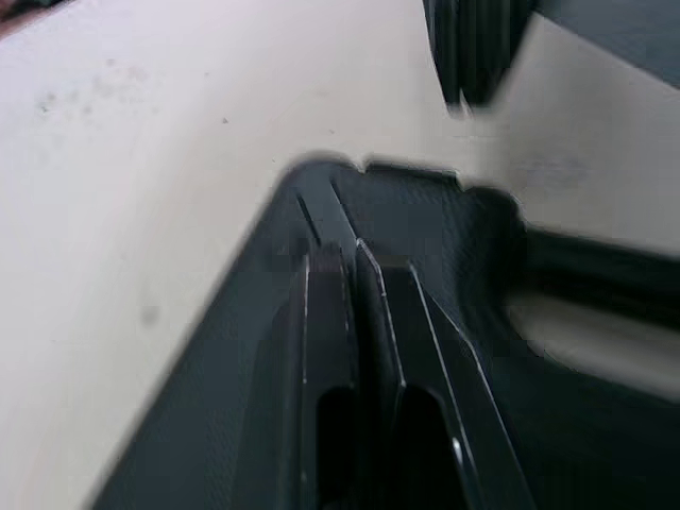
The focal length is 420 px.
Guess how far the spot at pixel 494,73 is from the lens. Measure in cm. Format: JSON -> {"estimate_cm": 11.0}
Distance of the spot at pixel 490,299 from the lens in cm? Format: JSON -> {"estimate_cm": 9.1}
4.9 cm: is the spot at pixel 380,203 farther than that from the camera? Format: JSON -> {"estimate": true}
